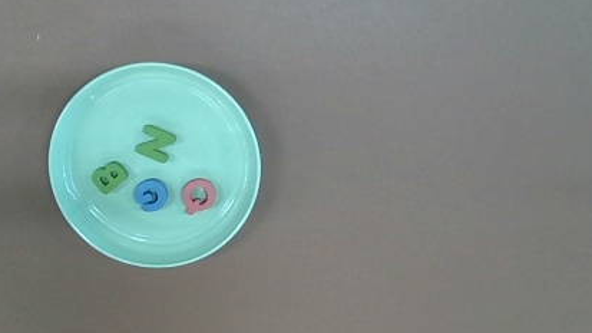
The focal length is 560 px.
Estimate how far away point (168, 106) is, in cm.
52.7
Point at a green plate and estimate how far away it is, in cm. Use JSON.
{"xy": [145, 122], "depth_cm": 53.1}
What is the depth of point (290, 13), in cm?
51.2
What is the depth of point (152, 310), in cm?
58.5
